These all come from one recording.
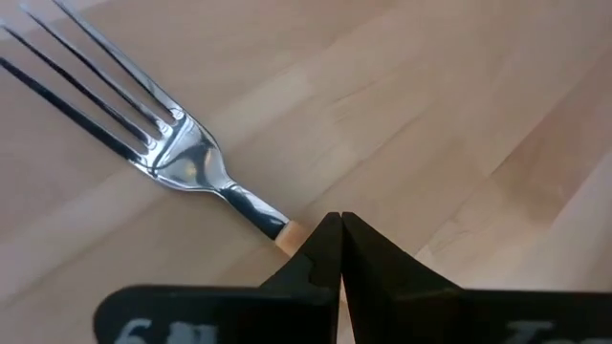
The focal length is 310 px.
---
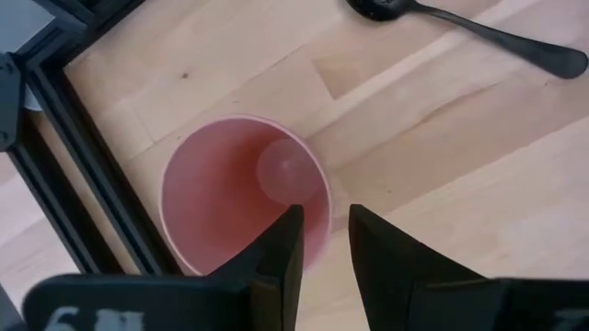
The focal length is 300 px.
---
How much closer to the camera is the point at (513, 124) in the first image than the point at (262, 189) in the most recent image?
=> 10.0 cm.
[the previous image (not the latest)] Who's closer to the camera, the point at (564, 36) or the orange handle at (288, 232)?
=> The orange handle at (288, 232).
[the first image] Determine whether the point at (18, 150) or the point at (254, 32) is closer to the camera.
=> The point at (18, 150).
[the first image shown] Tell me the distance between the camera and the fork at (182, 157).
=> 9.0 cm.
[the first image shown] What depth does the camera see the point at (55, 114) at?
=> 8.1 cm.
